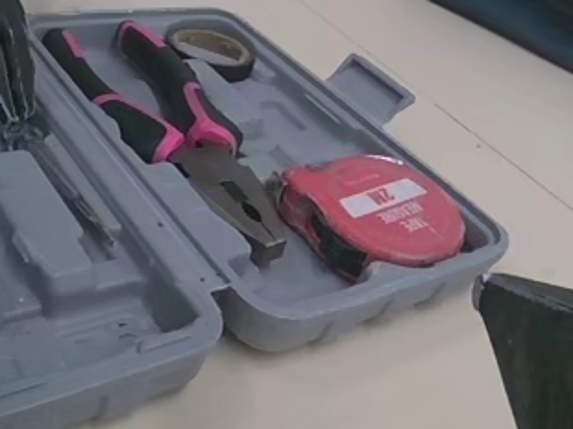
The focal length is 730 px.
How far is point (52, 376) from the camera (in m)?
0.177
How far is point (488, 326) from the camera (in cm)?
10.0
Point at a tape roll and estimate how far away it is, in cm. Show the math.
Position in the image: (202, 45)
Endpoints: (175, 29), (252, 70)
Apparent size = √((252 − 175)² + (70 − 29)²) = 87 px
Physical size ≈ 4.5 cm
Distance from the camera = focal length × physical size / apparent size = 730 × 4.5 / 87 = 37.8 cm
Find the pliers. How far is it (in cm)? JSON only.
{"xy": [193, 137], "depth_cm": 28.1}
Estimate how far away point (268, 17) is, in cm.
44.8
